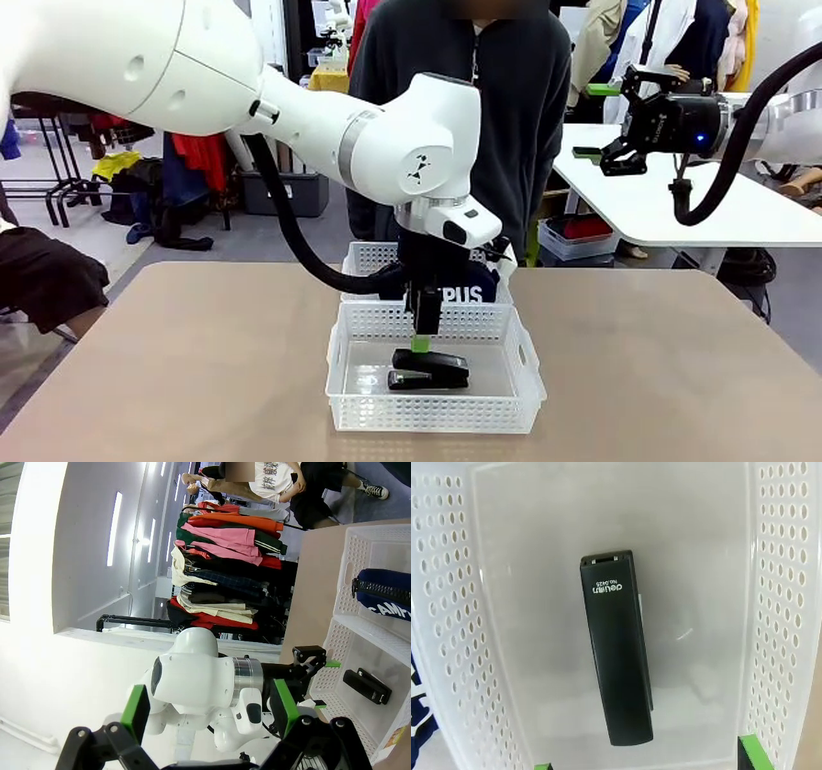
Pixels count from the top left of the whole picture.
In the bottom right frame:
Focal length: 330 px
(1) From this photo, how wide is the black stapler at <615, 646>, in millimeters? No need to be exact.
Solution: 29
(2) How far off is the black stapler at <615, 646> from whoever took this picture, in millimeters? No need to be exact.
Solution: 185
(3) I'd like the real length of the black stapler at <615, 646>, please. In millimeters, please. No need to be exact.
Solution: 116
